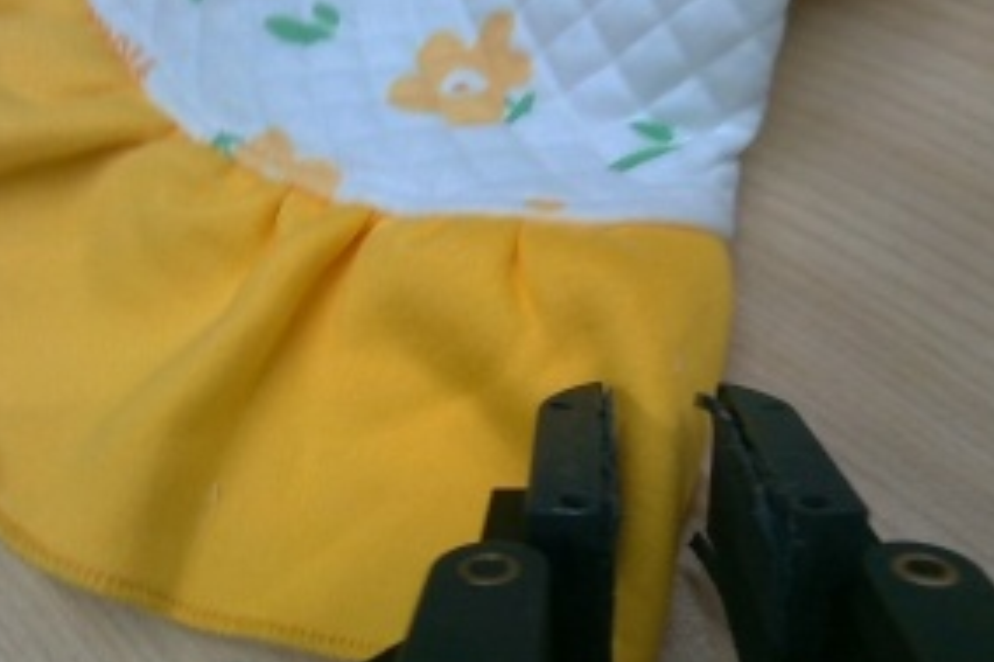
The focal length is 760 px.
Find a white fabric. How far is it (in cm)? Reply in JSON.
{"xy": [267, 57], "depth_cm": 16.0}
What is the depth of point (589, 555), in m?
0.074
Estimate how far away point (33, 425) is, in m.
0.115
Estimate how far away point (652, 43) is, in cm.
13.6
